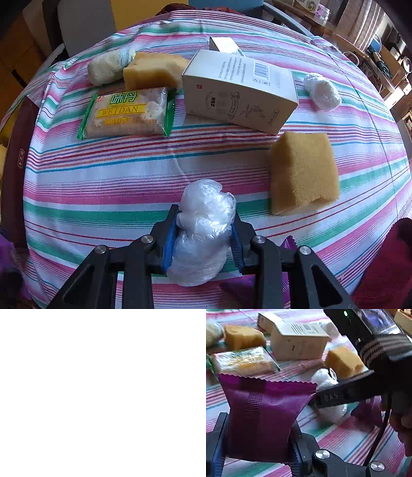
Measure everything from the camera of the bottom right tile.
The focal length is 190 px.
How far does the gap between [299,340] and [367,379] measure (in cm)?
19.0

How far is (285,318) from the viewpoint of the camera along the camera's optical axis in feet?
1.495

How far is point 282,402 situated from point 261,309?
438 mm

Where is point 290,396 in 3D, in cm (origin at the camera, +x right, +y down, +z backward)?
(-0.9, 0.2, -9.8)

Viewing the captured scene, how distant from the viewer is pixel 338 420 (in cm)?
26.4

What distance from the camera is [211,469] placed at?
2.55 inches

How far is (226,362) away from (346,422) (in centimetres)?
19.4

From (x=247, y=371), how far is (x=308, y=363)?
0.401 feet

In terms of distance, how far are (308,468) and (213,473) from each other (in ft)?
0.129

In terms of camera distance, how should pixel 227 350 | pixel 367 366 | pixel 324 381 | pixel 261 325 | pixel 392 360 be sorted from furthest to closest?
pixel 261 325, pixel 227 350, pixel 324 381, pixel 367 366, pixel 392 360

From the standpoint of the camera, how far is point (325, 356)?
0.380 metres

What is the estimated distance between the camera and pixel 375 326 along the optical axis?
15.1 centimetres

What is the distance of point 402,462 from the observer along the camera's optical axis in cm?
24.4

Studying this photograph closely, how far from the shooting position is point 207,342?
26.9 cm

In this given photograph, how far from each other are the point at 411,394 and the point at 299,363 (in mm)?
232

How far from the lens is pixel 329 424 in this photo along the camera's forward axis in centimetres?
25.7

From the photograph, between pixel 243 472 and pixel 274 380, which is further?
pixel 274 380

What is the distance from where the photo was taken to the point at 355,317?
6.12 inches

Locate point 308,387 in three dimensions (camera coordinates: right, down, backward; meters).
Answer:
(0.000, -0.003, -0.101)

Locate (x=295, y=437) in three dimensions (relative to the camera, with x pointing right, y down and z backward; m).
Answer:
(-0.006, 0.023, -0.097)

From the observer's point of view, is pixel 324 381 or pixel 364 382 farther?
pixel 324 381

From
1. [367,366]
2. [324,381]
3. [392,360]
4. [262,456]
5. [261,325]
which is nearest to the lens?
[262,456]
